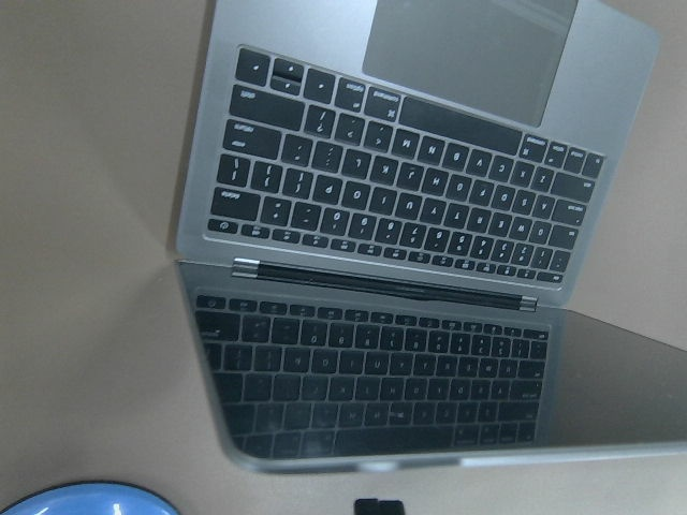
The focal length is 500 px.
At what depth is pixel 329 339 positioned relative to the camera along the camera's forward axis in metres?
0.23

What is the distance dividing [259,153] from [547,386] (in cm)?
19.5

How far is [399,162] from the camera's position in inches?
12.35

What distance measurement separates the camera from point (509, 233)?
36.1 centimetres

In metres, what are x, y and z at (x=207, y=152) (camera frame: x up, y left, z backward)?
(0.059, 0.074, -0.273)

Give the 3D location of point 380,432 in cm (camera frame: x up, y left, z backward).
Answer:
(-5.9, -1.3, -17.0)

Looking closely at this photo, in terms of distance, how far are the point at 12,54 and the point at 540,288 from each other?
1.203 feet

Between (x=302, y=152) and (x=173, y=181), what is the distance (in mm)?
74

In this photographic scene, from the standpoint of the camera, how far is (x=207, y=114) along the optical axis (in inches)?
10.53

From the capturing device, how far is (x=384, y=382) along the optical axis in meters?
0.21

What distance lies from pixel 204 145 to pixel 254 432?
0.17 meters

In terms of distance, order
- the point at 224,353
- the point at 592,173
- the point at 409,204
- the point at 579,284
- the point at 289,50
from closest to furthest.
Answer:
the point at 224,353 → the point at 289,50 → the point at 409,204 → the point at 592,173 → the point at 579,284

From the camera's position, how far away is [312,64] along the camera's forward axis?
10.98 inches

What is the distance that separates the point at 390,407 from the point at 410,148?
0.587ft

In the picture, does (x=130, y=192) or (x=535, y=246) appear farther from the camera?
(x=535, y=246)

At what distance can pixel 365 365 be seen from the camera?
21.8cm

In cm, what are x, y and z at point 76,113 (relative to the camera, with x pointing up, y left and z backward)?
(7.5, 13.6, -25.4)

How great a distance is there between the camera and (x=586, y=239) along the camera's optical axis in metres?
0.39

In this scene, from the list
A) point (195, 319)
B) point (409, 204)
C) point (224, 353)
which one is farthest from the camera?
point (409, 204)

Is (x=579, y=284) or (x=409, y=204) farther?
(x=579, y=284)

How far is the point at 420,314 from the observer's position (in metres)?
0.31

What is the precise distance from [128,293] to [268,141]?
12.0cm

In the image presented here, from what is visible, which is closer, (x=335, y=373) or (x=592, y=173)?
(x=335, y=373)
